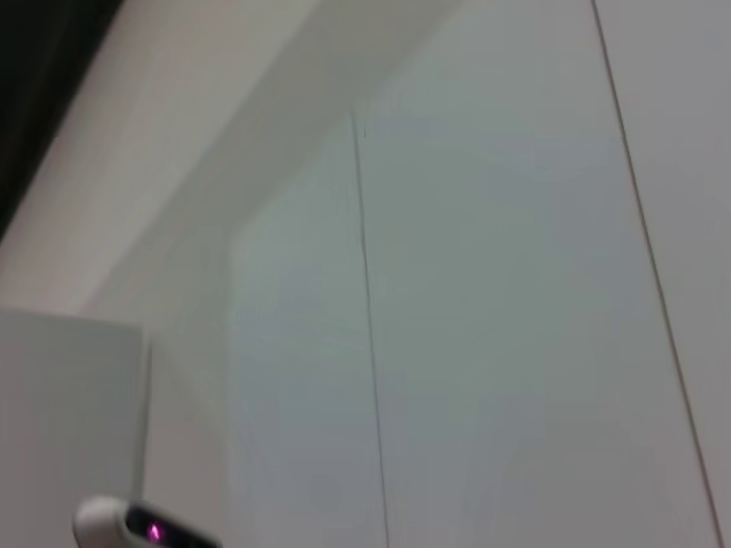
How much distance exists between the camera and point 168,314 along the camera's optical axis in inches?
55.83

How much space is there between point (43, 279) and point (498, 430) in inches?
72.33

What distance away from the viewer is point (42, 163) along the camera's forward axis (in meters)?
2.606

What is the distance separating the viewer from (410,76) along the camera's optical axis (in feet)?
3.006

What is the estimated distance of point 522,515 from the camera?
2.144 feet

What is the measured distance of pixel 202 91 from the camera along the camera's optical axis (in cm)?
149.5

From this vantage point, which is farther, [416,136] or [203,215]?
[203,215]

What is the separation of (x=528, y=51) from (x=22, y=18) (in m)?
2.167

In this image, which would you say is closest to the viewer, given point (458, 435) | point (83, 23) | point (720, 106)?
point (720, 106)

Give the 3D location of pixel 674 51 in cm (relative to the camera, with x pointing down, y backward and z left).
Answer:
(-16.9, -62.1, -23.5)

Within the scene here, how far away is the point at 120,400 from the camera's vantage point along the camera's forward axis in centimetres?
144.4

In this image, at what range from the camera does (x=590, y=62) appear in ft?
2.264

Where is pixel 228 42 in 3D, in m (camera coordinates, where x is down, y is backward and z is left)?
(-0.404, -1.425, 0.238)

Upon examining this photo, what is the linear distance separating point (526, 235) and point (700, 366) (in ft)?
0.681

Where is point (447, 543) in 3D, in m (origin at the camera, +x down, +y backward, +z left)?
(0.240, -0.717, -0.073)

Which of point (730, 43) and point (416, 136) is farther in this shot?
point (416, 136)

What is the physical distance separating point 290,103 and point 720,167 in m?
0.720

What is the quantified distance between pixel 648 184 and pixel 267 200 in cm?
66.1

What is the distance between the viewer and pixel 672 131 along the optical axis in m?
0.608

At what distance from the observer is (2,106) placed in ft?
8.922

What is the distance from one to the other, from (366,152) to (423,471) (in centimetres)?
39.4

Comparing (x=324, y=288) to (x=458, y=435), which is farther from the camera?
(x=324, y=288)

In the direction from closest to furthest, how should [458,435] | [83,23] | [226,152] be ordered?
[458,435] → [226,152] → [83,23]
